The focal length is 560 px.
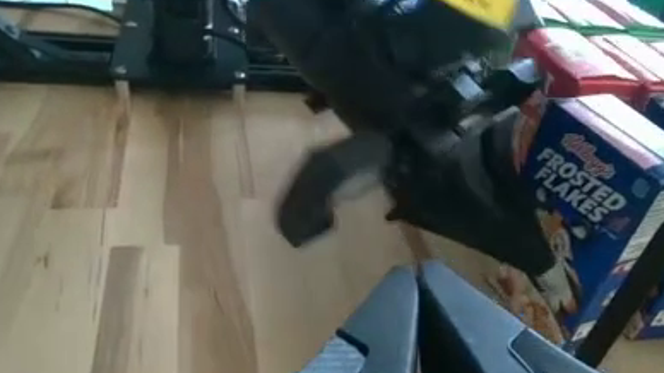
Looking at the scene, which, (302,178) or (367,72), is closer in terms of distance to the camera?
(302,178)

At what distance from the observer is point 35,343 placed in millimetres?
311

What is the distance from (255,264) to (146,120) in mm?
199

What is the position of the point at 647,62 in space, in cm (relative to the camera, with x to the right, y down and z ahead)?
(19.1, -7.5, 32.2)

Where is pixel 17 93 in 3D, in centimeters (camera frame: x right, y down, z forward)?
(-27.8, -8.3, 50.8)

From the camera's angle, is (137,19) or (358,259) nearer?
(358,259)

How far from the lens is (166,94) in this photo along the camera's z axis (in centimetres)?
54.1

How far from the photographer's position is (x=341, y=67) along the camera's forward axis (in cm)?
26.6

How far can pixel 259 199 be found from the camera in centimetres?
43.5

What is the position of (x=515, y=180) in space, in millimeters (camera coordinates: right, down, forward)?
(90, -3, 267)

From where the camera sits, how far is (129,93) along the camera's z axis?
1.748ft

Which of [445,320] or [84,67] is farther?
[84,67]

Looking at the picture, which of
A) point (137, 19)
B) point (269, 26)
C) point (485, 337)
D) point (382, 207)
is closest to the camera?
point (485, 337)

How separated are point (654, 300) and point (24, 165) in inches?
17.11

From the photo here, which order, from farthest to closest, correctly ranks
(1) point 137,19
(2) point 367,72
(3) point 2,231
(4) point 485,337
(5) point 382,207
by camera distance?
(1) point 137,19 → (5) point 382,207 → (3) point 2,231 → (2) point 367,72 → (4) point 485,337

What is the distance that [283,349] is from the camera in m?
0.328

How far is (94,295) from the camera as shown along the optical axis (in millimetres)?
343

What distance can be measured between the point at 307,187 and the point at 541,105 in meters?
0.146

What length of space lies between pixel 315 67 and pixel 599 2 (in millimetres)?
265

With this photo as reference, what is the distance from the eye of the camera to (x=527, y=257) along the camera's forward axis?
0.842 feet

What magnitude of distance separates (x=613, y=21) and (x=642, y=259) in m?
0.254

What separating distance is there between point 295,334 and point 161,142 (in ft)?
0.738

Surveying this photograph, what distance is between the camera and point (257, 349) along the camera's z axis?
326 mm
